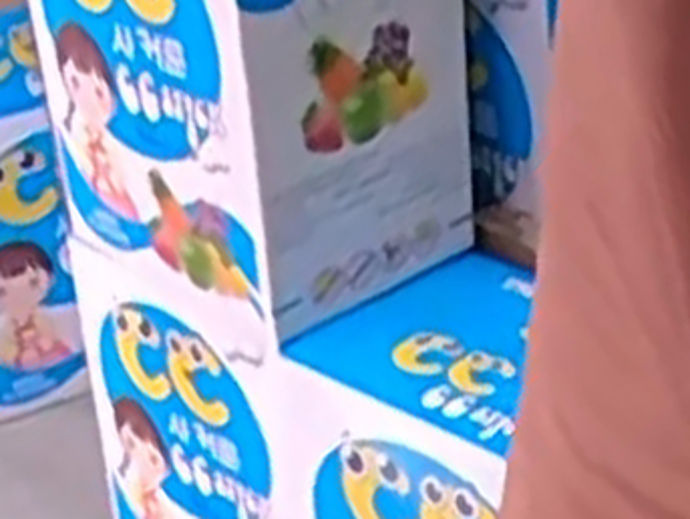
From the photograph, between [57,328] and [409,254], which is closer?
[409,254]

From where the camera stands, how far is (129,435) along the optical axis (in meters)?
1.51

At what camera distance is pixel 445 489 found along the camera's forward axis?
113.8 cm

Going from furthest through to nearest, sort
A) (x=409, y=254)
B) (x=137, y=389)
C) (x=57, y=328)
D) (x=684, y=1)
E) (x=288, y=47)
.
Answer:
(x=57, y=328) → (x=137, y=389) → (x=409, y=254) → (x=288, y=47) → (x=684, y=1)

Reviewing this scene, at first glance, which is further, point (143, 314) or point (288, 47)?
point (143, 314)

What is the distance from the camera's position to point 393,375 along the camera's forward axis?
1.20m

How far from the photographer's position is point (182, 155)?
1265 mm

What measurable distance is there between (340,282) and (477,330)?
114 mm

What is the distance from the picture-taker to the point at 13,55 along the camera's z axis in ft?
5.71

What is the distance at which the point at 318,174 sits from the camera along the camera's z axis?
120.7 centimetres

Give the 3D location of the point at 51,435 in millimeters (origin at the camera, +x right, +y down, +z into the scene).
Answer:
(-345, 206, 1871)

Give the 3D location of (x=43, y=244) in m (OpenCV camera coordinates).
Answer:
(-0.343, -0.017, 1.812)

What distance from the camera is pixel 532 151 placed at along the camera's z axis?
1.41 meters

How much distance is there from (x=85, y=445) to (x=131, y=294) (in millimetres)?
519

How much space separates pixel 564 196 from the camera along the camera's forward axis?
0.31 meters

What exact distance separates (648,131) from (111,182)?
1.10 m

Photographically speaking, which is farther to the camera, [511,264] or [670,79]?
[511,264]

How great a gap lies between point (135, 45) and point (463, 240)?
32.0 centimetres

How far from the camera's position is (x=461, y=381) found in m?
1.18

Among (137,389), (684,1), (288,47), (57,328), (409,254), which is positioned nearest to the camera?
(684,1)

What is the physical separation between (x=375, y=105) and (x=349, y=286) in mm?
144

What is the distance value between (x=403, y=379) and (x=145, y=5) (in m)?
0.34

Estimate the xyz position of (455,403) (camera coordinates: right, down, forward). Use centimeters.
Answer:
(8.0, 10.4, 115.5)
